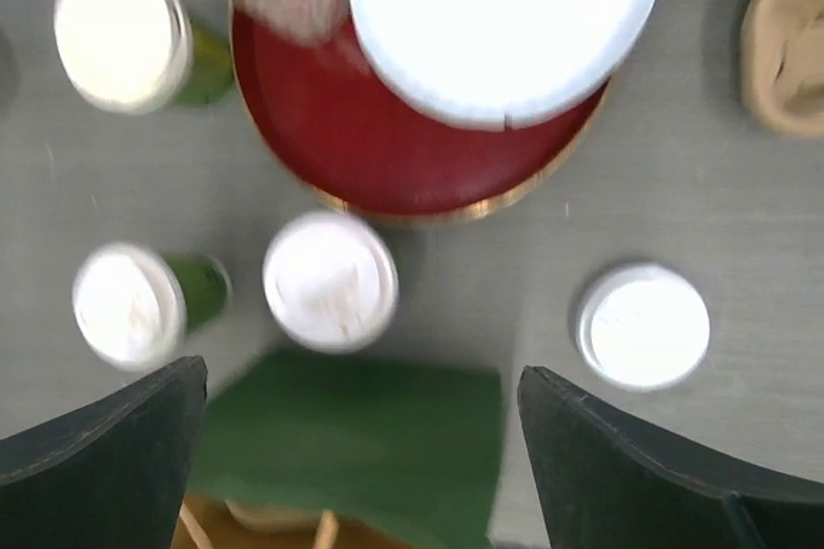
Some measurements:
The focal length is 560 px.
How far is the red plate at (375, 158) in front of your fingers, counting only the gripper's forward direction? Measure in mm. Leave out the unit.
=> 306
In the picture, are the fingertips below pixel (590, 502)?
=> no
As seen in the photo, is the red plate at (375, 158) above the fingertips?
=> yes
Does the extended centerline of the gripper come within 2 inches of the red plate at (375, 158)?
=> no
